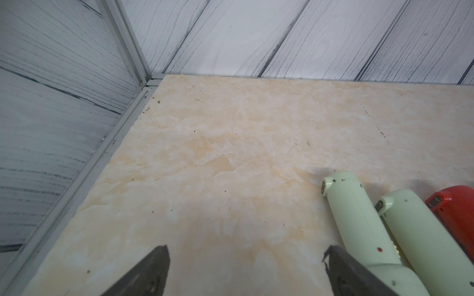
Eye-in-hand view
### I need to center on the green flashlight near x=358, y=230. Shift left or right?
Right.

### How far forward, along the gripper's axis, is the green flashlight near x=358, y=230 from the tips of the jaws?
3.8cm.

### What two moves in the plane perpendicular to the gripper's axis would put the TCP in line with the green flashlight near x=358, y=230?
Right by 10.0cm / down by 2.9cm.

